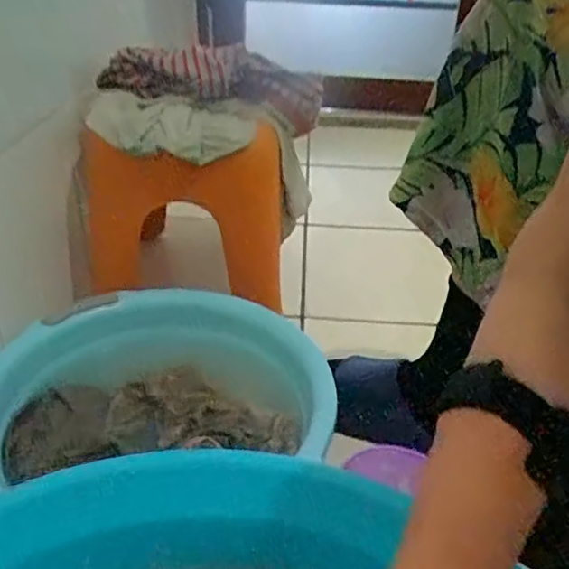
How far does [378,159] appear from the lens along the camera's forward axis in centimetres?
156.4

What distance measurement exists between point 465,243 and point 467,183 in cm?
5.7

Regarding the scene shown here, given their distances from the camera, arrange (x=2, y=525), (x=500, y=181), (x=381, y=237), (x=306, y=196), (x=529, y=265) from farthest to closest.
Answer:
1. (x=381, y=237)
2. (x=306, y=196)
3. (x=500, y=181)
4. (x=2, y=525)
5. (x=529, y=265)

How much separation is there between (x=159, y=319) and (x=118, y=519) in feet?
0.956

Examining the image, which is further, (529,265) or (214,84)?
(214,84)

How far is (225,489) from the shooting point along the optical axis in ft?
1.365

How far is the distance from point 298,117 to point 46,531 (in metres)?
0.517

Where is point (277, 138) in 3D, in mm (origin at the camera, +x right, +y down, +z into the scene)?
(-8, -173, 712)

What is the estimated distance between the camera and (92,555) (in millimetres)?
393

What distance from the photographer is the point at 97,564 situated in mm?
393

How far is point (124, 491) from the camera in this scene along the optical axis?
402 millimetres

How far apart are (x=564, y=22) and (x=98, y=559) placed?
48.3 centimetres

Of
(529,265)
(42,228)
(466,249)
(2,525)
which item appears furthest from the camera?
(42,228)

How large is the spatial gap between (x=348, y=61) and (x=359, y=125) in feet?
0.671

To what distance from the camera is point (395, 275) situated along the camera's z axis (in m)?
1.071

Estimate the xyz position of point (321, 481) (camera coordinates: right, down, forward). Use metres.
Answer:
(0.025, 0.138, 0.419)

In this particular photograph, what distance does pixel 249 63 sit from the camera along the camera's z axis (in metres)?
0.717

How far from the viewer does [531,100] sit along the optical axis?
1.471 feet

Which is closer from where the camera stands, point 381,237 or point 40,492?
point 40,492

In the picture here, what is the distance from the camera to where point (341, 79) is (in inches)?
52.72

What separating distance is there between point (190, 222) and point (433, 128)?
2.013ft

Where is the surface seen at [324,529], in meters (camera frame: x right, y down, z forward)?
(0.028, 0.168, 0.413)

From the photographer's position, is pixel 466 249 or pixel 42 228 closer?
pixel 466 249
